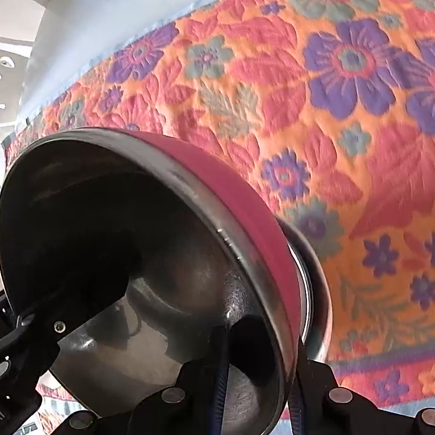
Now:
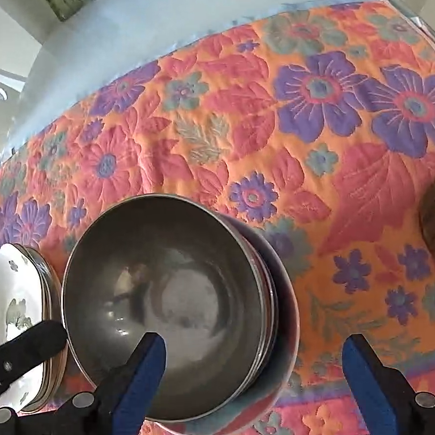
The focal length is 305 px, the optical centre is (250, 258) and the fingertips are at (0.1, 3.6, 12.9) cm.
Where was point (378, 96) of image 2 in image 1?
[413, 72]
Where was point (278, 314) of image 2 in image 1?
[313, 305]
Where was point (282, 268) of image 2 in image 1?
[313, 255]
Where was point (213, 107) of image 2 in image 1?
[240, 75]
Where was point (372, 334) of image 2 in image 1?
[396, 316]
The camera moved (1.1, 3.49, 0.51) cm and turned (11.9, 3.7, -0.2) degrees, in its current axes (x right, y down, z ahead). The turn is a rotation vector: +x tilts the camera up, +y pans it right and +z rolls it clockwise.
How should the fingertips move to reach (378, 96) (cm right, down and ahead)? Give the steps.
Same point in image 1: (413, 72)
Lens distortion: too large to triangulate
Depth by eye ≈ 24.3 cm
Right of the camera ≈ 12.3 cm
Down from the camera ≈ -15.5 cm
From the fingertips = (right, down, depth) − fingertips = (12.3, -15.5, 24.3) − (0.1, 3.6, 12.9) = (12.2, -19.1, 11.4) cm
Is that point where the fingertips would close? no
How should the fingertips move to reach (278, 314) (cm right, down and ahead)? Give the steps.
Same point in image 1: (313, 305)
Lens distortion: small
With the camera's turn undone = (313, 305) rotated by (-11.9, -3.7, 0.2) degrees = (295, 372)
Disparity in y = 372 − 314 = 58 px
Pixels from centre = 372 − 258 = 114 px
Depth = (focal length × move down − pixels from centre × move ahead) / disparity = (305 × 3.49 − 114 × 0.51) / 58 = (1064.45 − 58.14) / 58 = 1006.31 / 58 = 17.4 cm
Right of the camera = (x − centre x) × depth / focal length = (278 − 250) × 17.4 / 305 = 1.6 cm
Down from the camera = (y − centre y) × depth / focal length = (314 − 258) × 17.4 / 305 = 3.2 cm
From the fingertips = (right, down, depth) − fingertips = (1.6, 3.2, 17.4) − (0.1, 3.6, 12.9) = (1.5, -0.4, 4.5) cm
Is that point where the fingertips would close? no
